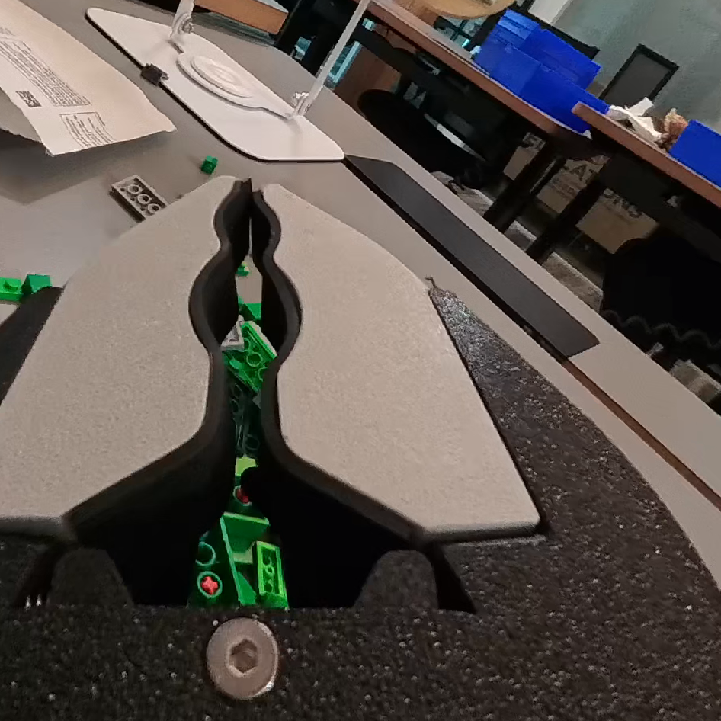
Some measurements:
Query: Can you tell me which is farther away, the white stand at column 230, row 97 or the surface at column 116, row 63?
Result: white stand at column 230, row 97
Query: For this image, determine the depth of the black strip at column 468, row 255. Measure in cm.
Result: 53.1
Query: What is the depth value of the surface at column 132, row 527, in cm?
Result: 6.7
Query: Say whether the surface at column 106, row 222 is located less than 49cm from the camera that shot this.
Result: yes
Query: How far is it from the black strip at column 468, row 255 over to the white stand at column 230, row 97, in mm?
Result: 239
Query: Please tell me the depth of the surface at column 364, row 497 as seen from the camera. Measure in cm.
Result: 7.1
